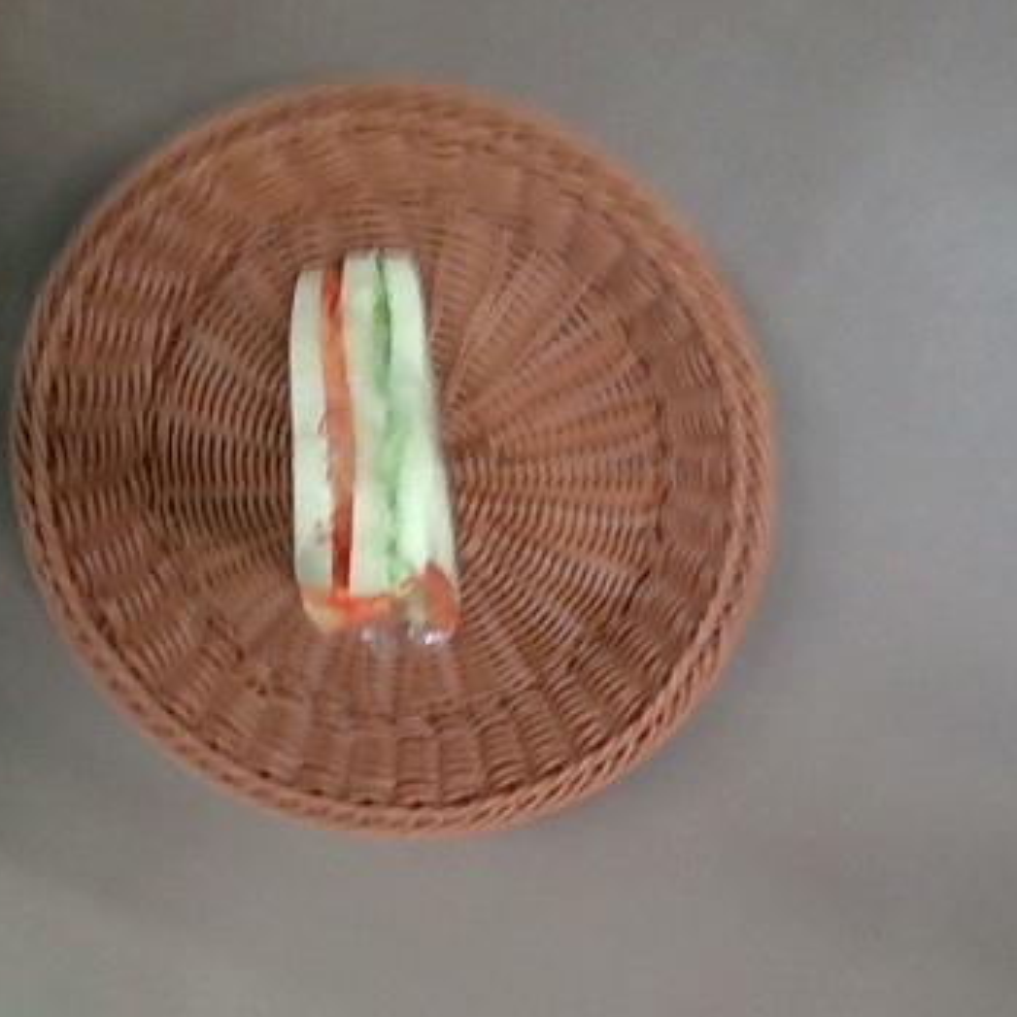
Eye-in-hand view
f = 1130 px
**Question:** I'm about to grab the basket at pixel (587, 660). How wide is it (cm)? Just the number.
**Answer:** 29.4

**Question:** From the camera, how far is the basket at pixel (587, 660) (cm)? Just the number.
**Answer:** 48.7

